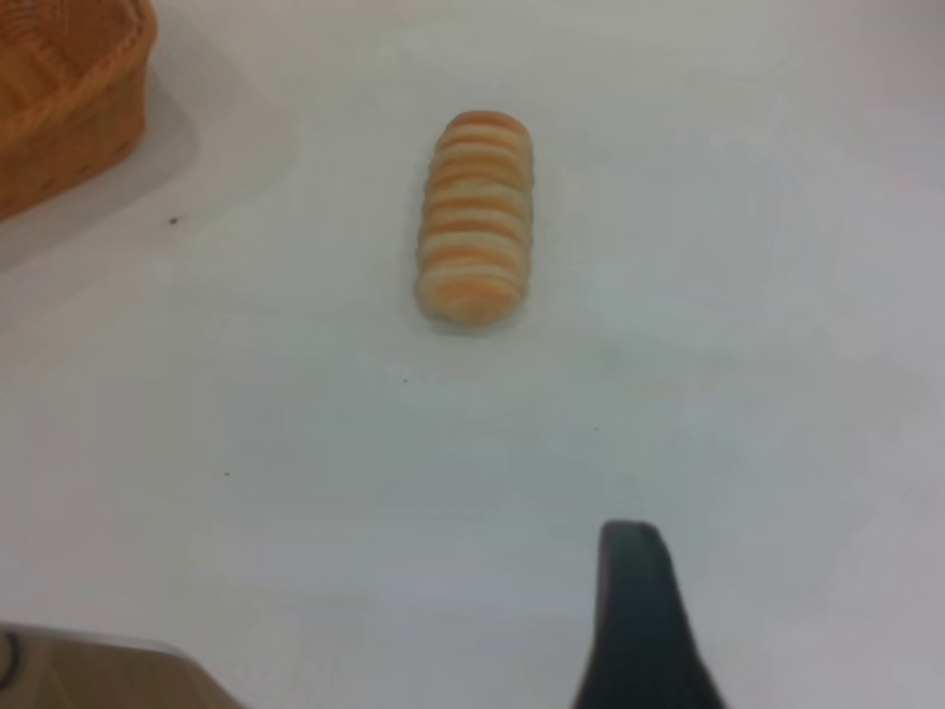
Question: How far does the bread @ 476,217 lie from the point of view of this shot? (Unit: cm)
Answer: roughly 50.3 cm

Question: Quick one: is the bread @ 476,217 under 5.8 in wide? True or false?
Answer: true

